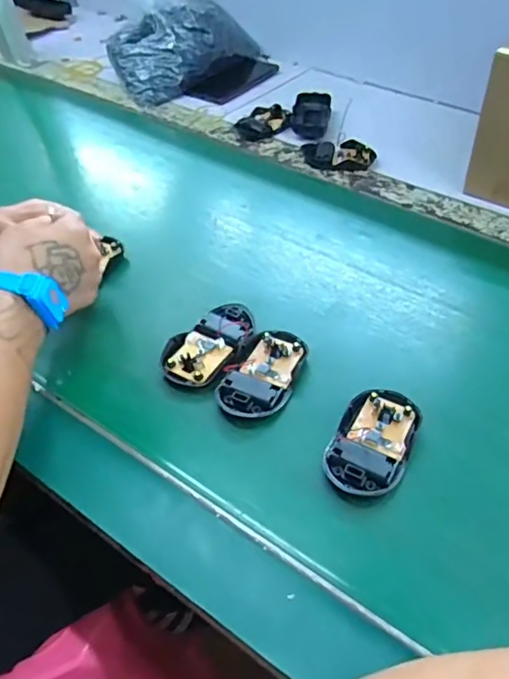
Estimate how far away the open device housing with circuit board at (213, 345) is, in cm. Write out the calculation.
Endpoints: (165, 378), (253, 317)
Real size: about 9.7 cm
Size in pixels = sqrt((253 - 165)^2 + (378 - 317)^2) = 107 px
Focal length: about 530 px
Depth = focal length * real size / size in pixels = 530 * 9.7 / 107 = 48.0 cm
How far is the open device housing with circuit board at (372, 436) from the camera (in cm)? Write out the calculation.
Endpoints: (387, 389), (352, 496)
Real size: about 8.7 cm
Size in pixels = sqrt((387 - 352)^2 + (496 - 389)^2) = 113 px
Depth = focal length * real size / size in pixels = 530 * 8.7 / 113 = 40.8 cm
